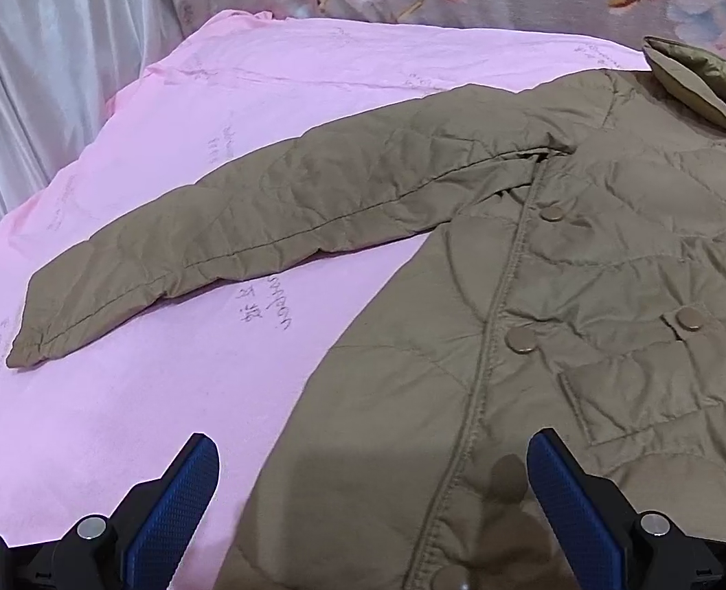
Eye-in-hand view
The pink bed cover at [97, 413] is how far from the camera? Report lengths in cm. Answer in JSON.

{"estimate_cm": 18.9}

Depth estimate for the spot at [605, 406], please. Report lengths in cm. Answer in JSON.

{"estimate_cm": 12.4}

From the camera, how far is the tan quilted jacket at [612, 290]? Report lengths in cm. Answer in JSON.

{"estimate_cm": 16.3}

Give me the depth of the spot at [161, 430]. Report lengths in cm. Answer in JSON.

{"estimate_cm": 17.8}

What's the range from the camera to the spot at [147, 365]? Report lengths in cm. Answer in JSON.

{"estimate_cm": 20.7}

Which one is deeper in the image, the spot at [357, 297] or the spot at [672, 19]? Answer in JSON.

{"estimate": "spot at [672, 19]"}

